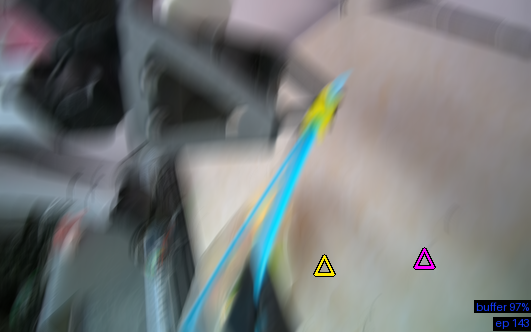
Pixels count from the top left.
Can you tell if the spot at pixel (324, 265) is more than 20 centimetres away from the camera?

Yep

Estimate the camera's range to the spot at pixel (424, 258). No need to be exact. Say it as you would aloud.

Twenty-six centimetres

